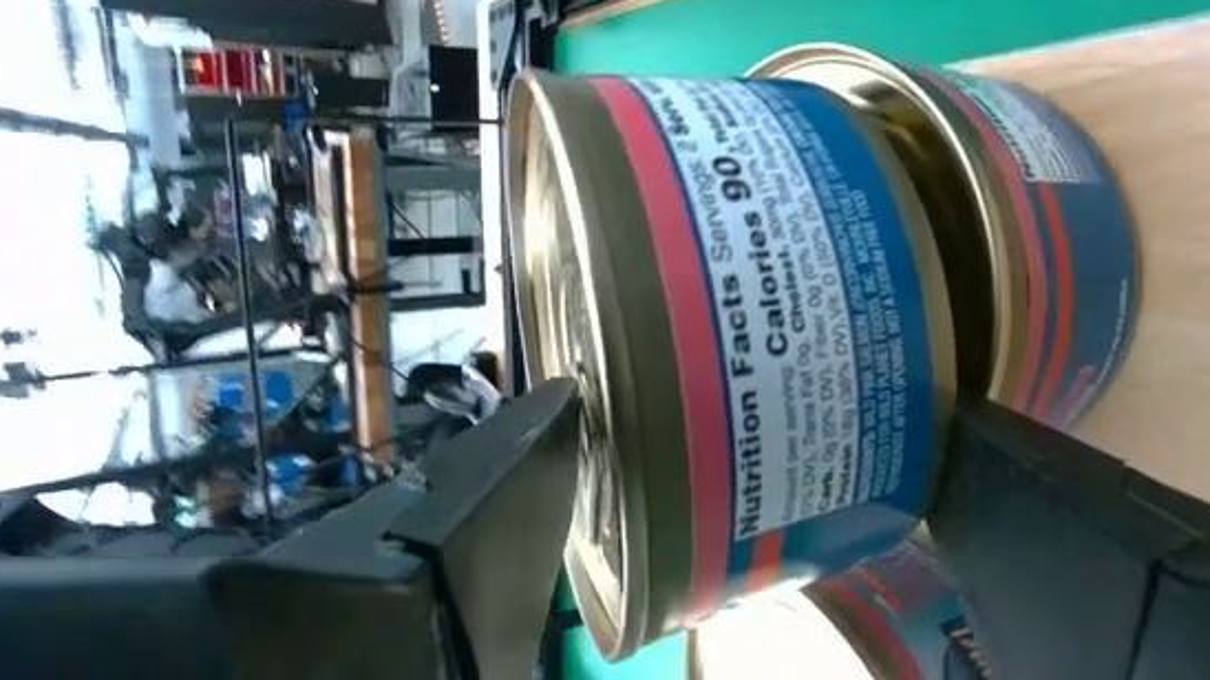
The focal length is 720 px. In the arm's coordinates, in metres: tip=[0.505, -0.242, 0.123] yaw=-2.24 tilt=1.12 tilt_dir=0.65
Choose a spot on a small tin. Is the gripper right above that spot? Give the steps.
Small tin: at (731, 279)
Spot straight below the gripper: (1031, 358)
Gap right in the picture ≈ 0.021 m, after correcting for the viewing angle (in raw pixels, the point is left of the landing spot)
Gap up in the picture ≈ 0.022 m
Picture right, in the arm's axes = (cos(yaw), sin(yaw)) = (cos(-2.24), sin(-2.24)) = (-0.620, -0.784)
Picture up, in the arm's axes = (-sin(yaw), cos(yaw)) = (0.784, -0.620)
Move = gap right · picture right + gap up · picture up = 0.021 · (-0.620, -0.784) + 0.022 · (0.784, -0.620) = (0.004, -0.030) m
New position = tip + move = (0.505, -0.242) + (0.004, -0.030) = (0.509, -0.272) m
Distance to move = √(0.004² + (-0.030)²) = 0.030 m
Lined up (within 0.02 m)? 0.030 ≥ 0.02, so no
